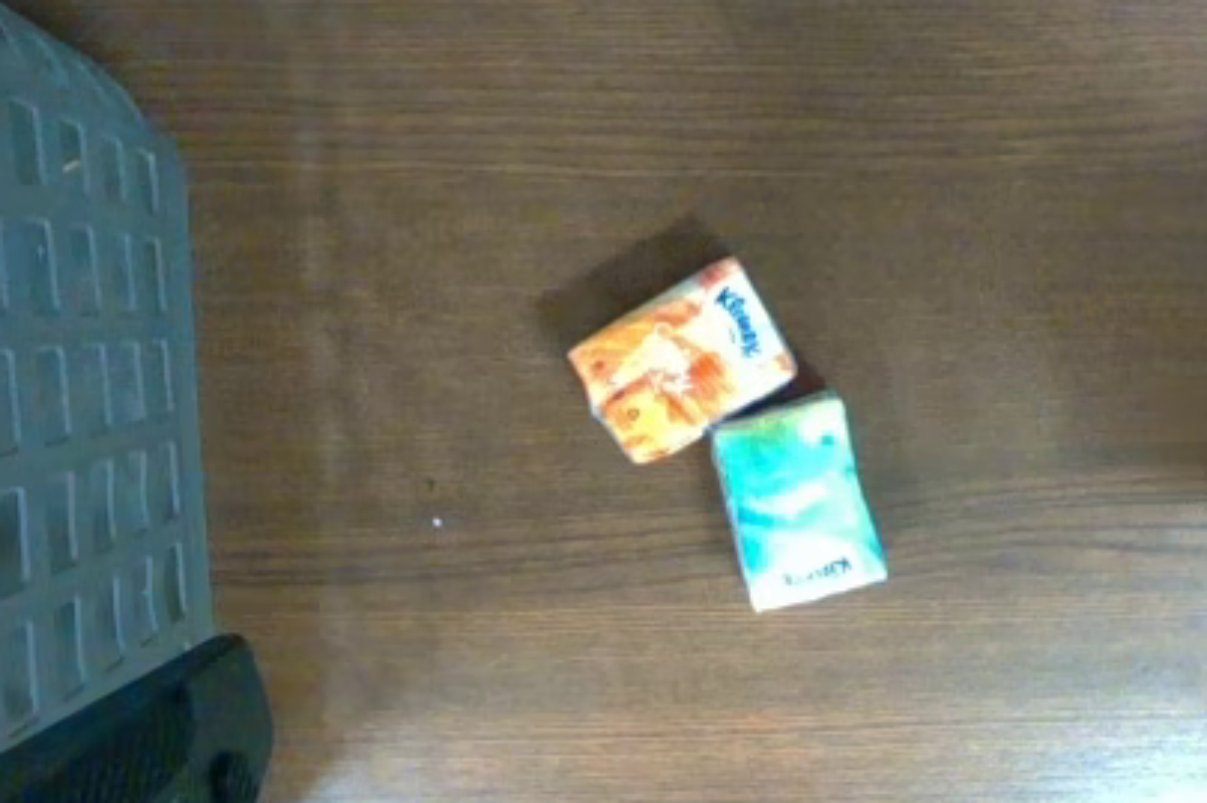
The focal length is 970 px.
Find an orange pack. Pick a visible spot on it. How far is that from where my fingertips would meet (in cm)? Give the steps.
Where the fingertips would meet: pixel (743, 685), depth ≈ 9.5 cm
Orange pack: pixel (685, 359), depth ≈ 37.4 cm
Forward = object depth - fingertip depth = 37.4 - 9.5 = 27.9 cm
Right of the fingertips ≈ -2.5 cm
Down from the fingertips ≈ -2.7 cm
Straight-line distance = sqrt(forward^2 + right^2 + down^2) = sqrt(27.9^2 + (-2.5)^2 + (-2.7)^2) = 28.1 cm
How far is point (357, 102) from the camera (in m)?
0.391
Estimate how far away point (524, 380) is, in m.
0.396
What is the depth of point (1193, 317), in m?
0.407
